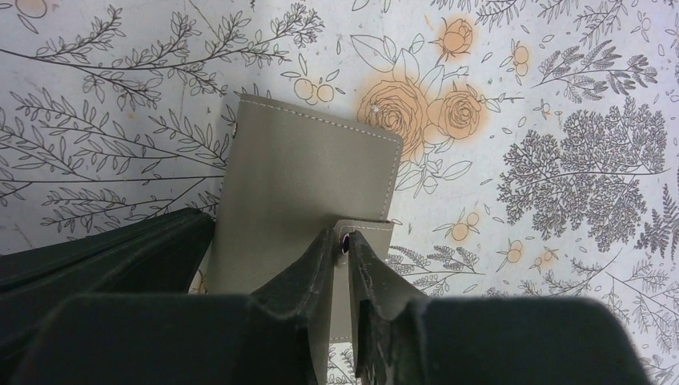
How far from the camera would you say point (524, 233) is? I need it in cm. 22.0 centimeters
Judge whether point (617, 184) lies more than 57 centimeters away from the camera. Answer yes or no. No
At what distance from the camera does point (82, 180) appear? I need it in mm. 136 millimeters
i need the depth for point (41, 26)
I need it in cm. 12.4 centimeters
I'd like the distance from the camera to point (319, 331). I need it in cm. 9.1 centimeters
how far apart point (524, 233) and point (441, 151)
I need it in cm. 8.5 centimeters
